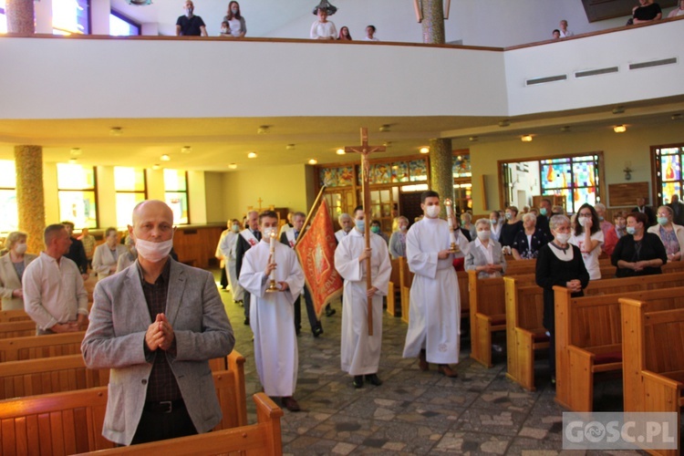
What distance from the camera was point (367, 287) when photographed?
5742mm

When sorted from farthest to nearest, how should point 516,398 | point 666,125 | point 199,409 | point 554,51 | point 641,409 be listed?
point 666,125
point 554,51
point 516,398
point 641,409
point 199,409

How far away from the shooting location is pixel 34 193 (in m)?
10.8

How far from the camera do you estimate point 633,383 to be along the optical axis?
421cm

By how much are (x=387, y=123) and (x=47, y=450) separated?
8892 millimetres

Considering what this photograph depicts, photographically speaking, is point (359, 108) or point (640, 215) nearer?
point (640, 215)

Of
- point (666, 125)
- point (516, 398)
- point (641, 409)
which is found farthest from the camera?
point (666, 125)

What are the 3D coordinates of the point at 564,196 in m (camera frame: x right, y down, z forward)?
(5.58, -0.79, 14.48)

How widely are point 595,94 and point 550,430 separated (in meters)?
7.47

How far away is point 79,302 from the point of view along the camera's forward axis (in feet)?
15.9

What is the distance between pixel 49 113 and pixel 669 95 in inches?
391

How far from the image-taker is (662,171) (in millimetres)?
13516

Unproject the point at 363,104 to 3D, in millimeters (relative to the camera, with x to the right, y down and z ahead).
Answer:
(370, -2132, 9945)

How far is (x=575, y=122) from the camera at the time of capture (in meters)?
11.8

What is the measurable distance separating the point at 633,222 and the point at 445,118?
16.3ft

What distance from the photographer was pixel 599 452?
3928 millimetres

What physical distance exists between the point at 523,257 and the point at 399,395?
349 centimetres

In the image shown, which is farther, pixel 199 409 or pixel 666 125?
pixel 666 125

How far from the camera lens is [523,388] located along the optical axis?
17.8ft

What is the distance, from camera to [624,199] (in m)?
13.6

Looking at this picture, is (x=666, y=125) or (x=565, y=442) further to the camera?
(x=666, y=125)

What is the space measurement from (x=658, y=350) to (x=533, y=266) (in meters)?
3.10

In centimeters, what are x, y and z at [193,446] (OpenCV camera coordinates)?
(-56, 82, 217)
